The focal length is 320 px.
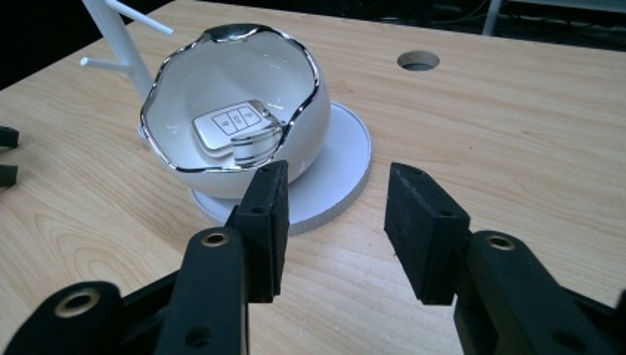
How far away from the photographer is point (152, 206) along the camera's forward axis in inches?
11.28

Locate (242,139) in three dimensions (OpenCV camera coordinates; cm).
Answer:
(-4.3, -2.3, 19.9)

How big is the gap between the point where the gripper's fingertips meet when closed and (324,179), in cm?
15.1

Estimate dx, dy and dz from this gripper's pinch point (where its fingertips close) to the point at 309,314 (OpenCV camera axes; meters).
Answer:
(-0.011, 0.082, 0.094)

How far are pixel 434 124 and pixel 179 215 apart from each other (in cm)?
25.0

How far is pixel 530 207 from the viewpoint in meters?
0.238

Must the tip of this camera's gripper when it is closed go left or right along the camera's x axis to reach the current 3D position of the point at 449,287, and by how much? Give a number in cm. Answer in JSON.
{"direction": "right", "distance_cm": 2.5}

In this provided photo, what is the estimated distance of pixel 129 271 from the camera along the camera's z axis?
246mm

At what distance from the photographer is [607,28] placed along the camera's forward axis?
154.5cm

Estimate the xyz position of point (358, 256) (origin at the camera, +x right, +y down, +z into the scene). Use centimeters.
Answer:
(3.2, 5.7, 22.9)

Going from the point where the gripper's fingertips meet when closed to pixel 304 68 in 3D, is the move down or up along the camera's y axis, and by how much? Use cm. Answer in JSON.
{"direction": "up", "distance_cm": 8.5}

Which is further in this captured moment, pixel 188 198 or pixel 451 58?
pixel 451 58

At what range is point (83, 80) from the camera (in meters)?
0.472

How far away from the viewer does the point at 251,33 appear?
0.226 m

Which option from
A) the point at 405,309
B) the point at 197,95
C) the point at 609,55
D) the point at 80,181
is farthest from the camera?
the point at 609,55

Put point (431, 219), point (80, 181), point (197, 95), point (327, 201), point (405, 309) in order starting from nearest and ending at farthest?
1. point (431, 219)
2. point (405, 309)
3. point (327, 201)
4. point (197, 95)
5. point (80, 181)

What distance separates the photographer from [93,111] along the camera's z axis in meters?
0.409

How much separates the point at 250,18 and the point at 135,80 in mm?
308

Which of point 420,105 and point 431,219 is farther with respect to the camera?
point 420,105

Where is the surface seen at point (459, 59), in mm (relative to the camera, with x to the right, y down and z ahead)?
(175, -139, 379)

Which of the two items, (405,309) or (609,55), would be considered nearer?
(405,309)

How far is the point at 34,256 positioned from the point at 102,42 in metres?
0.448

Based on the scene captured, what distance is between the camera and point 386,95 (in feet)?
1.150

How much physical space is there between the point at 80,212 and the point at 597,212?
0.424 m

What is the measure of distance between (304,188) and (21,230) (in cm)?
26.2

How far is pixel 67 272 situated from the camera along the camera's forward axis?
25.3 cm
